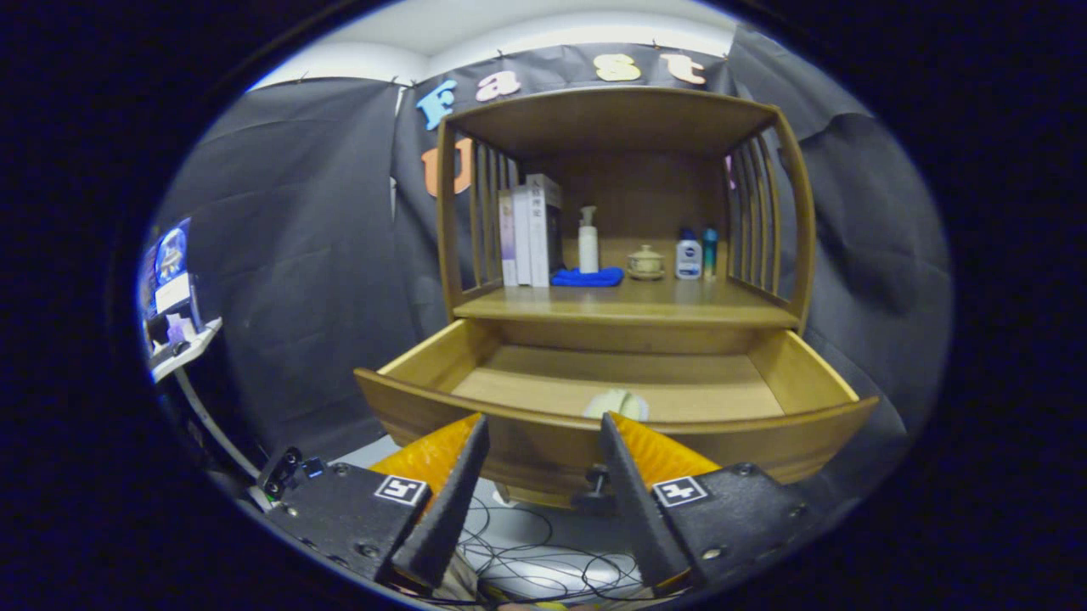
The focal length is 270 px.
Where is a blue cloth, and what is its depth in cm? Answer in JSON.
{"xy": [609, 277], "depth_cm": 53.9}
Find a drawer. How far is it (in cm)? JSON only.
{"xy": [749, 400], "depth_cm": 28.7}
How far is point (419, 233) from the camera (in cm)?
105.3
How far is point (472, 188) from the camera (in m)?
0.455
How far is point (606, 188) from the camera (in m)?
0.611
